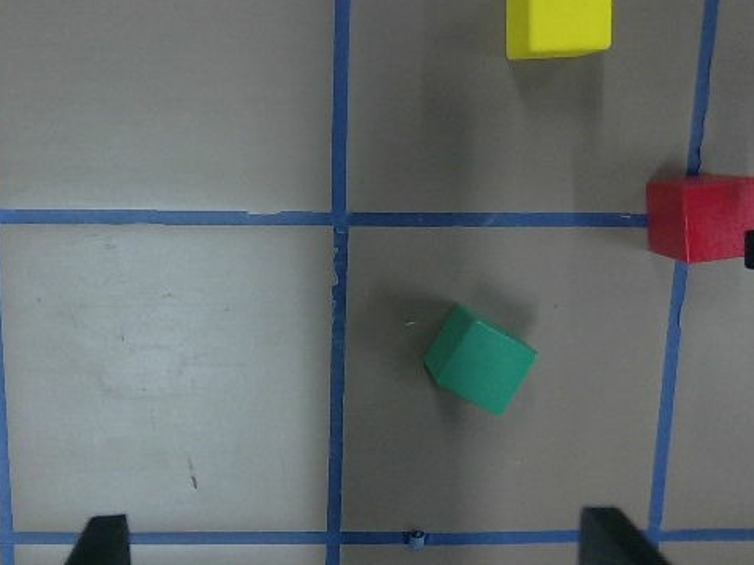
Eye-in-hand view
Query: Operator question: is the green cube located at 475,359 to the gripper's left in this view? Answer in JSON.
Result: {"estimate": false}
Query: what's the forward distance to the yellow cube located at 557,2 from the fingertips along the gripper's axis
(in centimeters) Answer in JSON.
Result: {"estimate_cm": 29.6}
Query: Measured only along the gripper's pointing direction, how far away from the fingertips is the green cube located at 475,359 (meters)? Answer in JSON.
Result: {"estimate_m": 0.307}
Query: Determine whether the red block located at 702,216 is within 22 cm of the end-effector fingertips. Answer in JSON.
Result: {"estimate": false}
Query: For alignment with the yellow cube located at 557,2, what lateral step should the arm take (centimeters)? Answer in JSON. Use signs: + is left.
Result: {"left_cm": -14.2}
